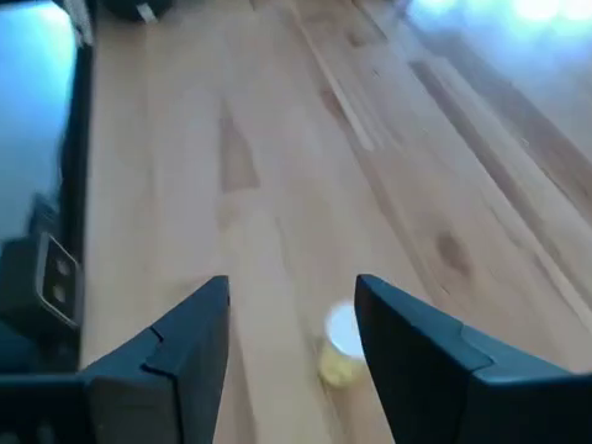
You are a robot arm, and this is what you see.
What vertical jog, in the gripper frame, puts the fingertips in line with the white cap at (x=342, y=331) (cm)?
down by 5.3
Would you say the white cap at (x=342, y=331) is left or right of the gripper?
right
Distance of the white cap at (x=342, y=331) from the lens (cm)?
17.9
